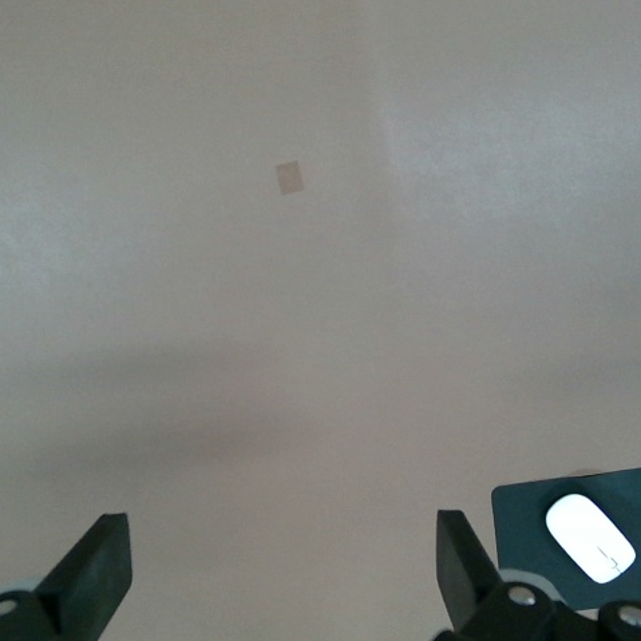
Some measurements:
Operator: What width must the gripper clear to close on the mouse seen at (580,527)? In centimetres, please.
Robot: Something like 5.9 centimeters.
